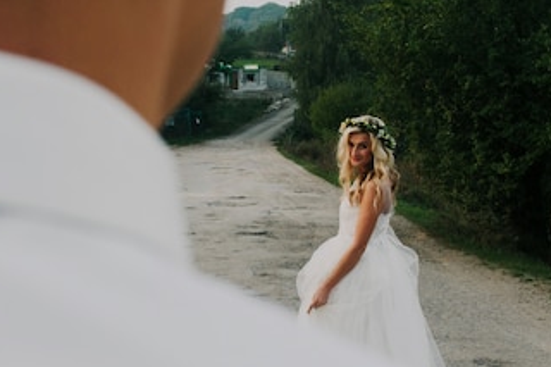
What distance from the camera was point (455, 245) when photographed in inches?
615

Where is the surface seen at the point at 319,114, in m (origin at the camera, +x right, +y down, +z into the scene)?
(1.52, -2.41, 34.20)

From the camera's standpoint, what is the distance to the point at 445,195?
16410mm

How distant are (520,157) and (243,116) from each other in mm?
46615

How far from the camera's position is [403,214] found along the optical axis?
1885 cm

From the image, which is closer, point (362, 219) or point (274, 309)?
point (274, 309)

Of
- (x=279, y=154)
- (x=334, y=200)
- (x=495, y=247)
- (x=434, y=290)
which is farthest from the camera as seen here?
(x=279, y=154)

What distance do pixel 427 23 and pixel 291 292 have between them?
670 cm

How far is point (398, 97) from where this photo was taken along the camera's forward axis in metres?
16.8

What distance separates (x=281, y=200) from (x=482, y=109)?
20.3 feet

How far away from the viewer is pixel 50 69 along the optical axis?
0.42 m

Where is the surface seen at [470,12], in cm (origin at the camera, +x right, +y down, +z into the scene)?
(310, -271, 1581)

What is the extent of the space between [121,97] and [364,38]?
58.1 feet

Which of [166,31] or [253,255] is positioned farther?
[253,255]

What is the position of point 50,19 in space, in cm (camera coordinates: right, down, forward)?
(-10, -8, 44)

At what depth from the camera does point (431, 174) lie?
16456 mm

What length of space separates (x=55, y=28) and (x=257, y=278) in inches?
447

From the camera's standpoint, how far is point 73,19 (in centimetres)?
45

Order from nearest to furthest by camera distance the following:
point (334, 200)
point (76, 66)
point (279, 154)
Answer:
point (76, 66), point (334, 200), point (279, 154)

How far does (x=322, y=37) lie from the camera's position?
41.3m

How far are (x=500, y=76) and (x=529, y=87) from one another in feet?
1.53

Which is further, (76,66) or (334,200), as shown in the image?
(334,200)

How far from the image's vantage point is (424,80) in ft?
53.4
